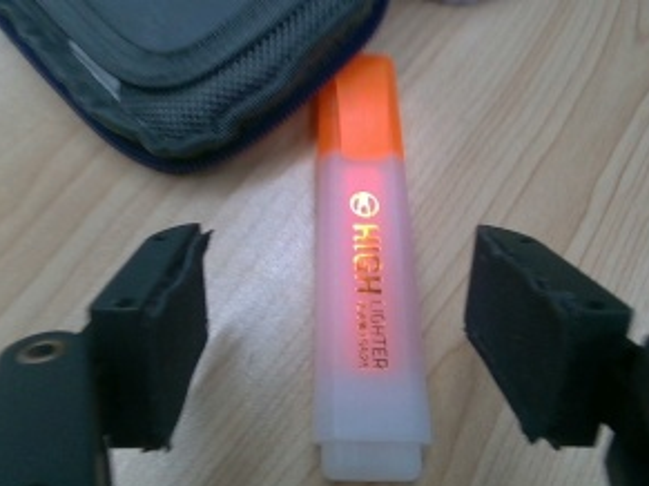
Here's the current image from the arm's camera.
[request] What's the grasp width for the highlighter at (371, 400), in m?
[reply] 0.024
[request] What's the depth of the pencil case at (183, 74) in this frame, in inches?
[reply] 5.3
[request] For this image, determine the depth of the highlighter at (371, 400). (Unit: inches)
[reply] 4.1
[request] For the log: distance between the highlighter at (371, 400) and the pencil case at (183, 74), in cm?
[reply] 10.0
